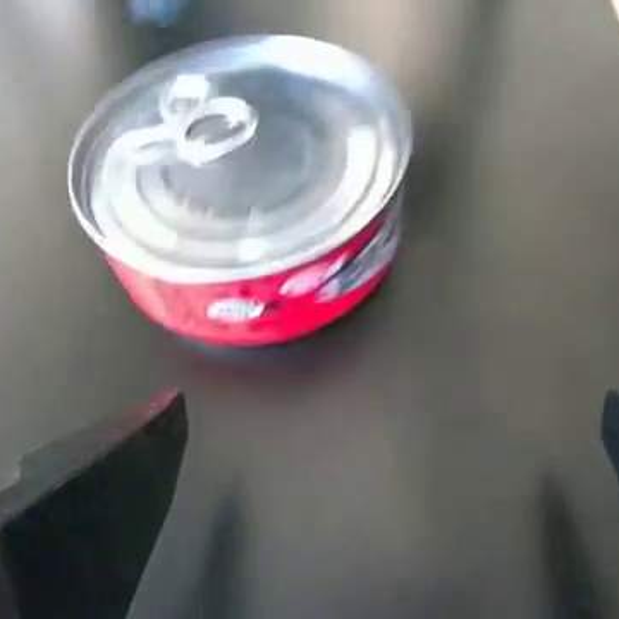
Input: How much is the width of the lid, in centimeters? No need to be exact.
Output: 8 cm
Input: Find the distance between the lid and the camera. I need it in centimeters. No need to be exact.
Output: 13 cm
